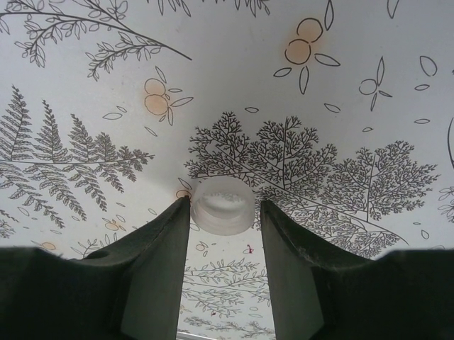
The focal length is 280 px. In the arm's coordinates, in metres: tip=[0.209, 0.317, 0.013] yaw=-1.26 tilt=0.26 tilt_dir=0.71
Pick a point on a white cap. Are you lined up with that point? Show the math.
White cap: pixel (223, 205)
Spot straight below the gripper: (225, 204)
Offset right in the picture ≈ -0.002 m
Offset up in the picture ≈ -0.002 m
Picture right, in the arm's axes = (cos(yaw), sin(yaw)) = (cos(-1.26), sin(-1.26)) = (0.306, -0.952)
Picture up, in the arm's axes = (-sin(yaw), cos(yaw)) = (0.952, 0.306)
Move = offset right × picture right + offset up × picture up = -0.002 × (0.306, -0.952) + (-0.002) × (0.952, 0.306) = (-0.003, 0.001) m
Target = tip + move = (0.209, 0.317) + (-0.003, 0.001) = (0.206, 0.318) m
Length of the move = √((-0.003)² + 0.001²) = 0.003 m
Lined up (within 0.02 m)? 0.003 < 0.02, so yes
